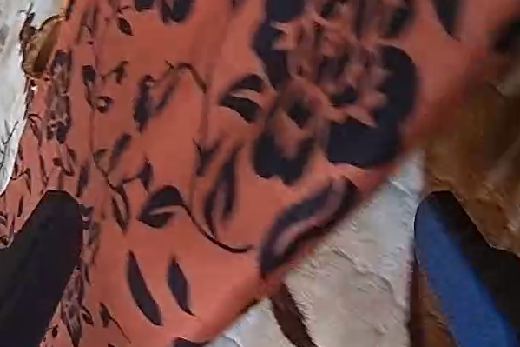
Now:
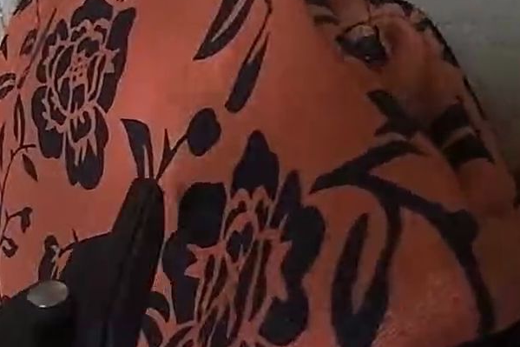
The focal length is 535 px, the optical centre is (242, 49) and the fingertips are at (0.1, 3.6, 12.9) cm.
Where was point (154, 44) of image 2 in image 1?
out of view
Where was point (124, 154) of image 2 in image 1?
out of view
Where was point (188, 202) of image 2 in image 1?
out of view
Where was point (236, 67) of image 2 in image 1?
out of view
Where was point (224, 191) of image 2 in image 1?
out of view
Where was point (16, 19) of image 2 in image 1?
out of view
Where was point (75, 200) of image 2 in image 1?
[169, 35]
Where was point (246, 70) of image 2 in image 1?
out of view
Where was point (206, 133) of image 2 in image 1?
out of view
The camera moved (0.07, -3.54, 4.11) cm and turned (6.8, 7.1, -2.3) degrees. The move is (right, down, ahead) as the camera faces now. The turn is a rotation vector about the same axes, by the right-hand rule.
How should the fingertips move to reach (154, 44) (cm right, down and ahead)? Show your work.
Match in image 1: out of view, so can't triangulate
Depth by eye: about 15.9 cm
Right of the camera = (x - centre x) * depth / focal length = (154 - 242) * 15.9 / 535 = -2.6 cm
Down from the camera = (y - centre y) * depth / focal length = (44 - 49) * 15.9 / 535 = -0.1 cm
From the fingertips = (right, down, depth) - fingertips = (-2.6, -0.1, 15.9) - (0.1, 3.6, 12.9) = (-2.7, -3.7, 3.0) cm
Between the fingers? no
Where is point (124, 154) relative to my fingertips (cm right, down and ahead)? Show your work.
Match in image 1: out of view, so can't triangulate
Depth by eye: about 16.0 cm
Right of the camera = (x - centre x) * depth / focal length = (124 - 242) * 16.0 / 535 = -3.5 cm
Down from the camera = (y - centre y) * depth / focal length = (154 - 49) * 16.0 / 535 = 3.1 cm
From the fingertips = (right, down, depth) - fingertips = (-3.5, 3.1, 16.0) - (0.1, 3.6, 12.9) = (-3.6, -0.5, 3.1) cm
Between the fingers? no
